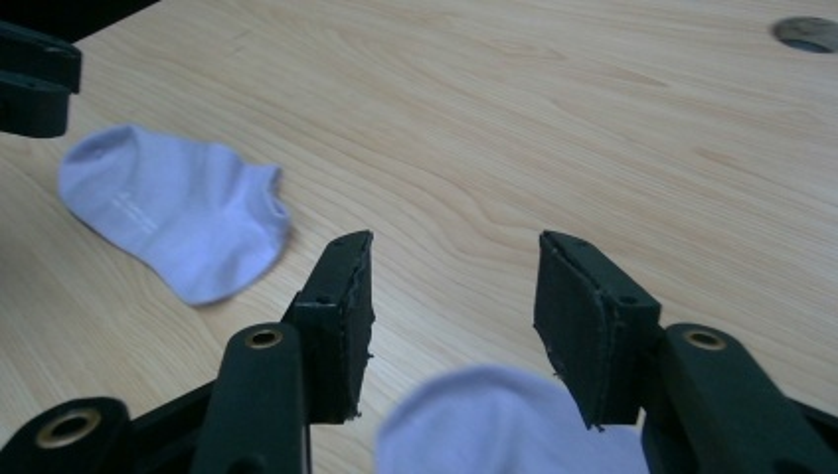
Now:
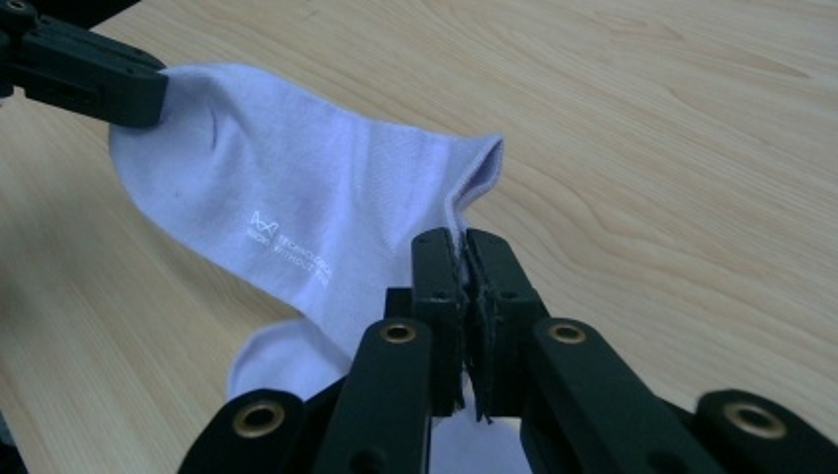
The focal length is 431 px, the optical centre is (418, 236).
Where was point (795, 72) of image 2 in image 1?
[656, 82]
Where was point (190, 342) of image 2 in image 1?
[88, 351]
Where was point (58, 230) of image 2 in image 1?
out of view
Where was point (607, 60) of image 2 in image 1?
[500, 78]
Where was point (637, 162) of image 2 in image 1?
[521, 162]
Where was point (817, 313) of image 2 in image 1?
[669, 279]
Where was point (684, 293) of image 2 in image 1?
hidden
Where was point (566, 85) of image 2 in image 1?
[462, 101]
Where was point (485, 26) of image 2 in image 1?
[394, 55]
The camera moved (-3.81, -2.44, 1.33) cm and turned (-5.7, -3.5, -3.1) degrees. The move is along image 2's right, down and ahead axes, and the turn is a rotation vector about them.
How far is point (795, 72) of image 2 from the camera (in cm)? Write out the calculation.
Same point in image 1: (656, 82)
Lens distortion: small
Corrected for the turn = (656, 82) rotated by (5.7, 3.5, 3.1) degrees = (713, 40)
Parallax in x = 713 - 795 = -82 px
Pixels from centre = 713 - 418 = 295 px
Depth = (focal length × move right - pixels from centre × move ahead) / parallax = (431 × (-3.81) - 295 × 1.33) / (-82) = (-1642.11 - 392.35) / (-82) = -2034.46 / (-82) = 24.8 cm
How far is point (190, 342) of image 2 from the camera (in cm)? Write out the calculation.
Same point in image 1: (88, 351)
Lens distortion: small
Corrected for the turn = (88, 351) rotated by (5.7, 3.5, 3.1) degrees = (129, 286)
Parallax in x = 129 - 190 = -61 px
Pixels from centre = 129 - 418 = -289 px
Depth = (focal length × move right - pixels from centre × move ahead) / parallax = (431 × (-3.81) - (-289) × 1.33) / (-61) = (-1642.11 - (-384.37)) / (-61) = -1257.74 / (-61) = 20.6 cm
